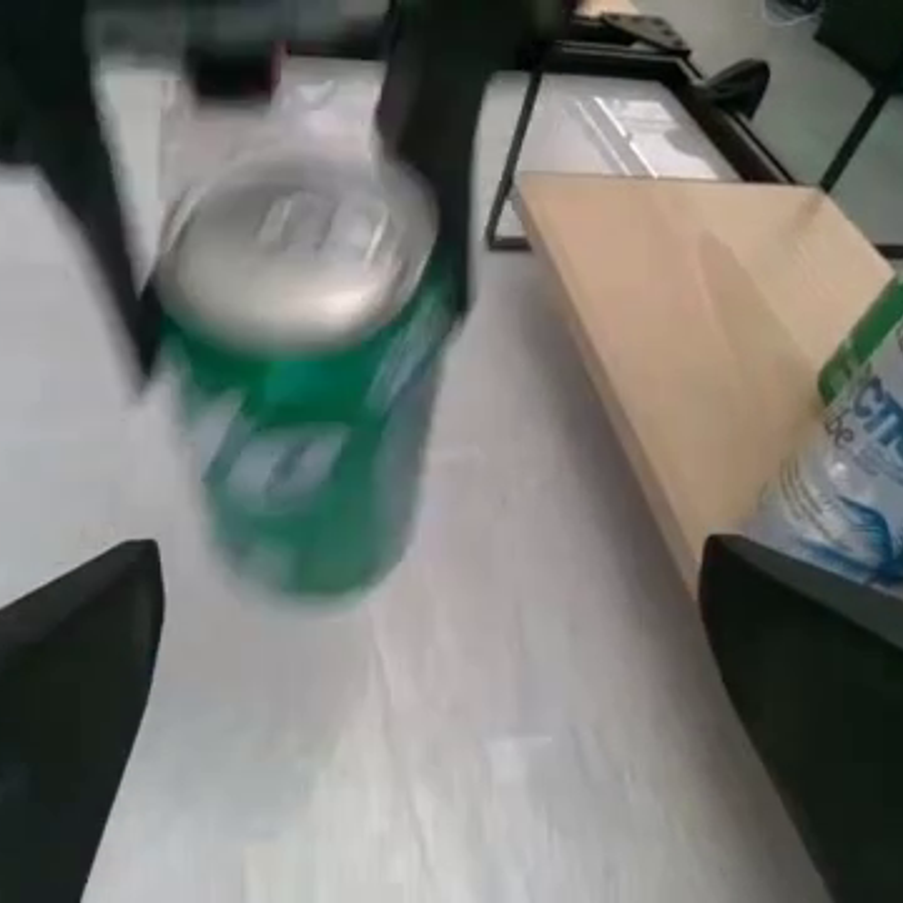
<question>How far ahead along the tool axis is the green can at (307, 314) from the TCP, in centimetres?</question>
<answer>5.6</answer>
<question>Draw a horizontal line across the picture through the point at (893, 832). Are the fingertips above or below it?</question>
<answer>above</answer>
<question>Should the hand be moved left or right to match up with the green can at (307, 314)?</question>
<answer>left</answer>
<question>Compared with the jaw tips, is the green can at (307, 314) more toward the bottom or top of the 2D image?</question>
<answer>top</answer>
